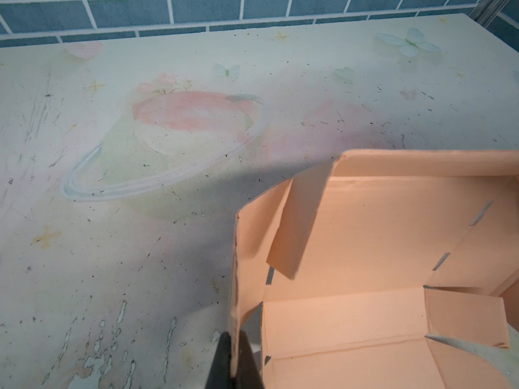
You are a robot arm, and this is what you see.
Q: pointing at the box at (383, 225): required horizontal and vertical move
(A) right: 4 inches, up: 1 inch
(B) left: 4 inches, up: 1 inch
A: A
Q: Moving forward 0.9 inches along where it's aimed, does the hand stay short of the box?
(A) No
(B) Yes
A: B
